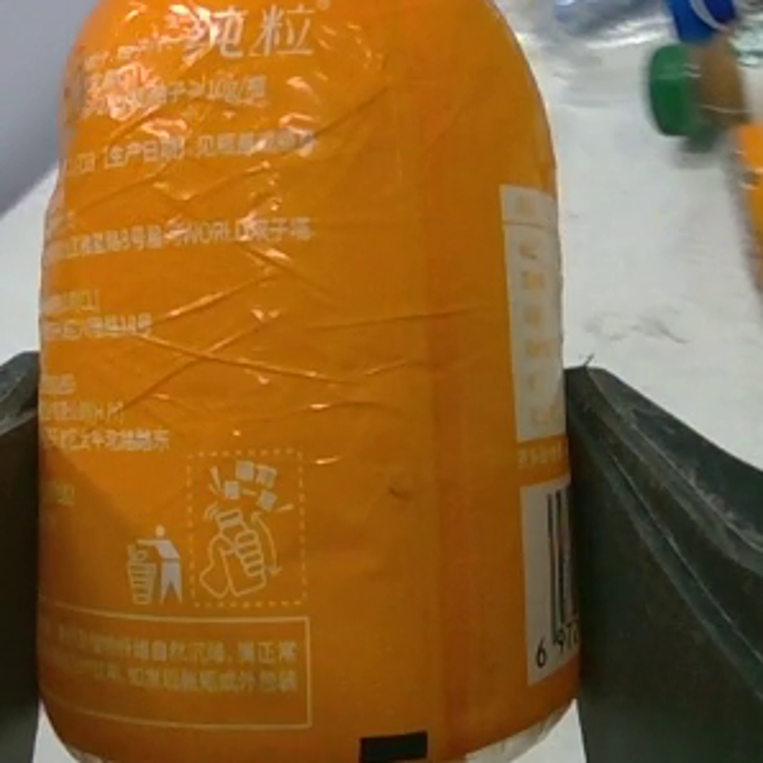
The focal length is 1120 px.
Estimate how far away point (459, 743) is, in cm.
10.1
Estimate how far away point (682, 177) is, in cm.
47.8
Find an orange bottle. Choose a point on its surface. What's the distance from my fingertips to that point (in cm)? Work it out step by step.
Where the fingertips would meet: pixel (312, 385), depth ≈ 14.9 cm
Orange bottle: pixel (308, 602), depth ≈ 10.1 cm
Ahead = object depth − fingertip depth = 10.1 − 14.9 = -4.8 cm
Right of the fingertips ≈ 0.1 cm
Down from the fingertips ≈ 1.4 cm
Total distance = √(ahead² + right² + down²) = √((-4.8)² + 0.1² + 1.4²) = 5.0 cm
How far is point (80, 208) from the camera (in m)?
0.12
